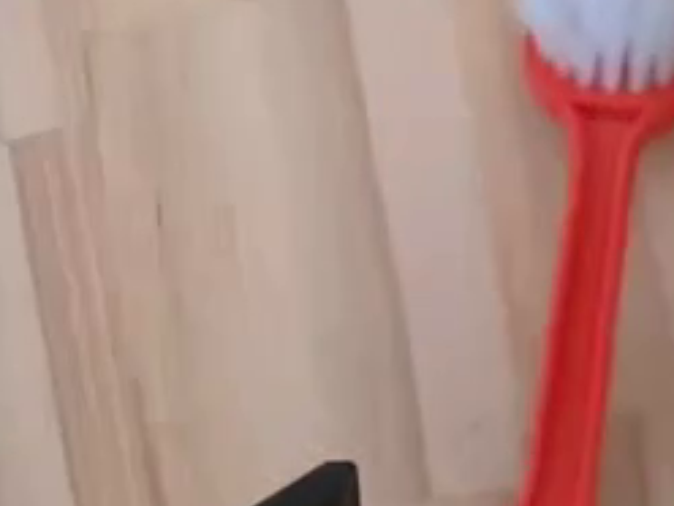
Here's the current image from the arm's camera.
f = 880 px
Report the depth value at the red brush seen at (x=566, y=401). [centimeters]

~17.2 cm.

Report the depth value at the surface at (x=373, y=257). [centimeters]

~20.6 cm.

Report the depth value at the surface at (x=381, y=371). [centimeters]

~20.2 cm.

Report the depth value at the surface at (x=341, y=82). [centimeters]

~21.3 cm.

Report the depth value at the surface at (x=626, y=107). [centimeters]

~16.2 cm.

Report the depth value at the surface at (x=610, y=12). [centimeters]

~15.9 cm.

